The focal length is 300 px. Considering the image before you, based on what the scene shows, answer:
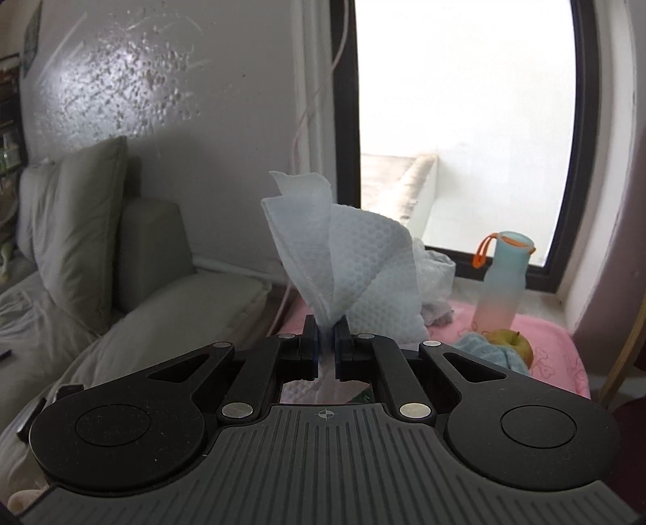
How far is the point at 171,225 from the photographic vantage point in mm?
667

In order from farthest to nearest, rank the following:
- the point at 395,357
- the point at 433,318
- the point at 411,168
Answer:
the point at 411,168 > the point at 433,318 > the point at 395,357

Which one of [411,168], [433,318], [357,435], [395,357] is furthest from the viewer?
[411,168]

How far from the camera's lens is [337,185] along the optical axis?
0.61m

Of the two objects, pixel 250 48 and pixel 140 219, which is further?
pixel 140 219

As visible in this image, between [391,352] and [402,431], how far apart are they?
39mm

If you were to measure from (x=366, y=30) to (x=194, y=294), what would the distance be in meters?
0.58

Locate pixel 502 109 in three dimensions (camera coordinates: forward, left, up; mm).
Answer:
(410, -294, 254)

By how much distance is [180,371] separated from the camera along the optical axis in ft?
0.23

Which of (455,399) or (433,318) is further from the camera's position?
(433,318)

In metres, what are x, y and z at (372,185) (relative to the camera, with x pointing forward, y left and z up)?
(0.596, -0.085, 0.147)

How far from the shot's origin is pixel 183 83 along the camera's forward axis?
0.51 metres

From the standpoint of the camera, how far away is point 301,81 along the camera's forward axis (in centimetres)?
44.6

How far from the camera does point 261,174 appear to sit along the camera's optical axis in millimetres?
536

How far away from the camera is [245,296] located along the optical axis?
1.553 feet

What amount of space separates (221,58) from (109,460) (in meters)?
0.61

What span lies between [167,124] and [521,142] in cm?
73.0

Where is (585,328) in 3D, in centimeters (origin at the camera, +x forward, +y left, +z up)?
(34.5, -40.9, -11.3)

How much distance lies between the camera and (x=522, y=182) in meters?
0.45

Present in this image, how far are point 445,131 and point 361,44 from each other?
0.24 metres

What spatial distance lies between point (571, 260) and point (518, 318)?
0.512 ft

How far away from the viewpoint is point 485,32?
0.35 m
